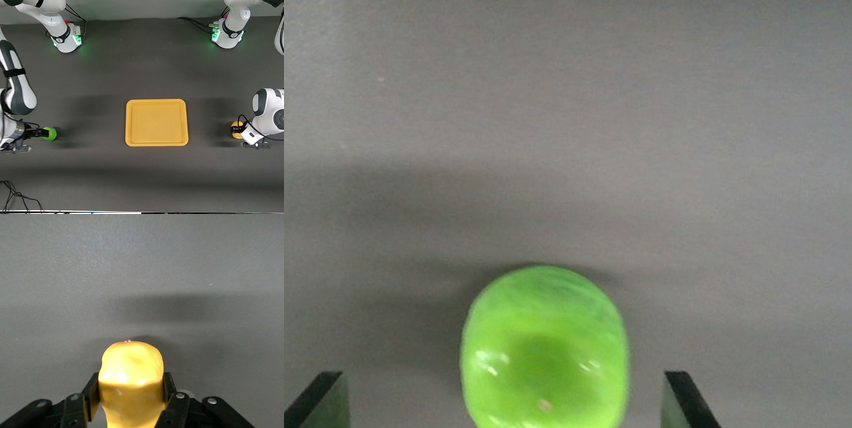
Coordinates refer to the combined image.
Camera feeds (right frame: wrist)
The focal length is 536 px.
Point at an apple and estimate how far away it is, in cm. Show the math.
Pixel: (545, 363)
Edge pixels: (459, 365), (629, 365)
Size in the image = 629 - 459 = 170 px
True size ≈ 6.6 cm
Depth = focal length · true size / size in the image = 536 · 6.6 / 170 = 20.8 cm
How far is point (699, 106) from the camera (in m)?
0.237
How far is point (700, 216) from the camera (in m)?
0.247
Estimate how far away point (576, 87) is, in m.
0.237
